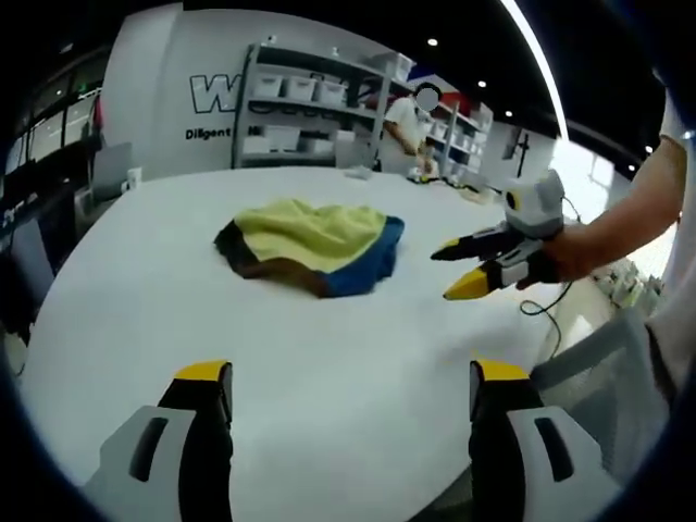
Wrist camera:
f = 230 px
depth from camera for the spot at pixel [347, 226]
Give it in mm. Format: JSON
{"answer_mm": 389}

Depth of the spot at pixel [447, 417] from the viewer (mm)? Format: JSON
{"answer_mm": 168}

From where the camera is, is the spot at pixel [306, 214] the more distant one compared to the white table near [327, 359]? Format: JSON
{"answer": true}

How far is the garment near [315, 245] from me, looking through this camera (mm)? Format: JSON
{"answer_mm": 366}

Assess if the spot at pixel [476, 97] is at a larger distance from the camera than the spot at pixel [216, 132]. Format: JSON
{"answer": true}

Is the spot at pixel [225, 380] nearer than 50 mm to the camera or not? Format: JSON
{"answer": false}

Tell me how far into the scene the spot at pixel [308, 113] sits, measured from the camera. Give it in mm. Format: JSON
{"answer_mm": 2464}

